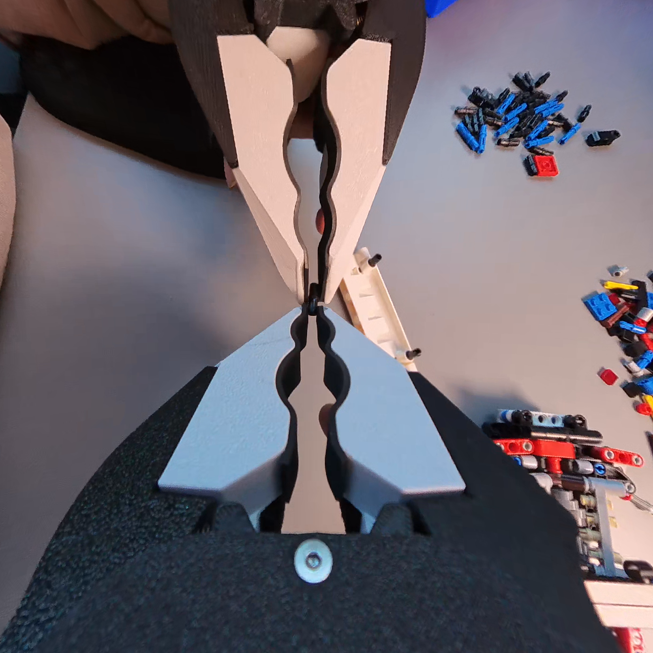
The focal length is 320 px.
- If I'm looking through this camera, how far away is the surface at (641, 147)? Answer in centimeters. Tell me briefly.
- The distance between the lens and the surface at (641, 147) is 29 centimeters.
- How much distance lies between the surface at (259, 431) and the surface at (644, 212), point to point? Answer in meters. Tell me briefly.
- distance from the surface at (259, 431) to the surface at (644, 212) is roughly 0.35 meters
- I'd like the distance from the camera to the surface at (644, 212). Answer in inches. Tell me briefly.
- From the lens, the surface at (644, 212) is about 10 inches away.
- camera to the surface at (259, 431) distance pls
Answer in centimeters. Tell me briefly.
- From the lens, the surface at (259, 431) is about 7 centimeters away.
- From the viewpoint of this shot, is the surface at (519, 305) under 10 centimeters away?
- no
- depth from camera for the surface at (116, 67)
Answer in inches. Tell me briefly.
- The depth of the surface at (116, 67) is 8 inches.
